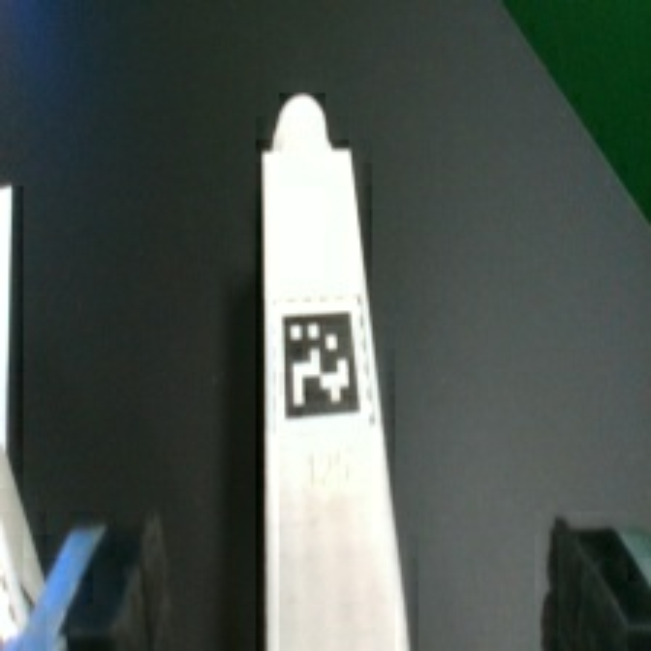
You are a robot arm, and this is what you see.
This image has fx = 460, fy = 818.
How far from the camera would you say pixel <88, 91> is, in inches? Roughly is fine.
around 8 inches
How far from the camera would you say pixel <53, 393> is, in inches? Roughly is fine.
around 6 inches
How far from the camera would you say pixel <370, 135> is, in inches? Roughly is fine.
around 8 inches
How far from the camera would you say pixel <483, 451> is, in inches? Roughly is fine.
around 6 inches
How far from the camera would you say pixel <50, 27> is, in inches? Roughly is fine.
around 9 inches
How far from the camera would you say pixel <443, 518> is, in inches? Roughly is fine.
around 6 inches
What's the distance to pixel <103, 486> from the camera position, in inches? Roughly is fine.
around 6 inches
